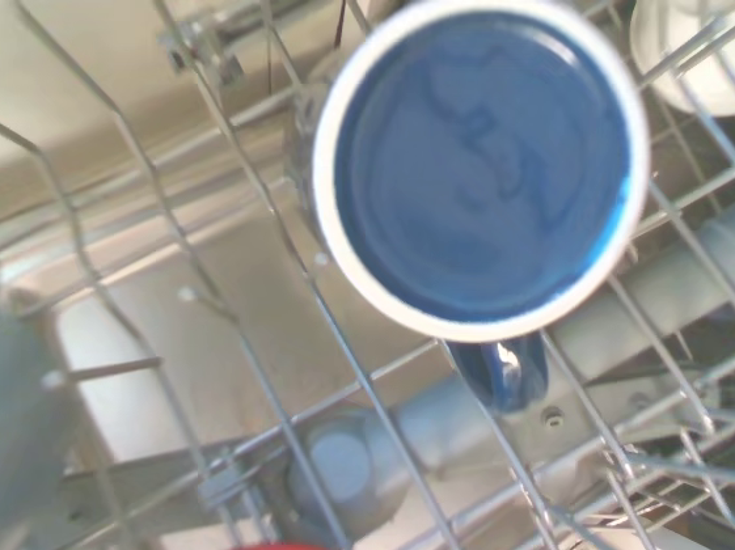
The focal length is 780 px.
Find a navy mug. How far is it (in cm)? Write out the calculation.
Position in the image: (478, 163)
Edges: (312, 178), (647, 178)
Size in pixels = 647 - 312 = 335 px
Real size ≈ 8.4 cm
Distance from the camera = focal length · real size / size in pixels = 780 · 8.4 / 335 = 19.6 cm
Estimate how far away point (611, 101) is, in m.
0.195
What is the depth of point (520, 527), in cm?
63.8
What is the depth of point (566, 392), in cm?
28.9
